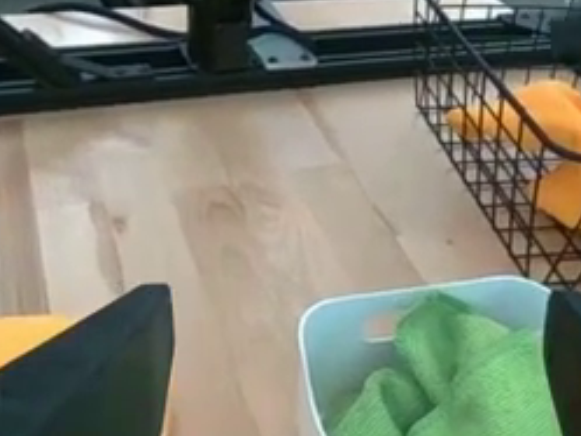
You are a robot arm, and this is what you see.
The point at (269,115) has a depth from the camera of 64cm.
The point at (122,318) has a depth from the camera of 9cm.
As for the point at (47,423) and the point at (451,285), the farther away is the point at (451,285).
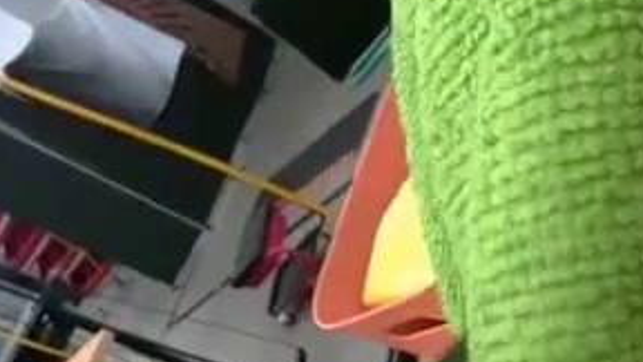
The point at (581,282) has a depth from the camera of 6cm.
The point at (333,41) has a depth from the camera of 527cm.
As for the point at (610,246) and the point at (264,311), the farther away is the point at (264,311).
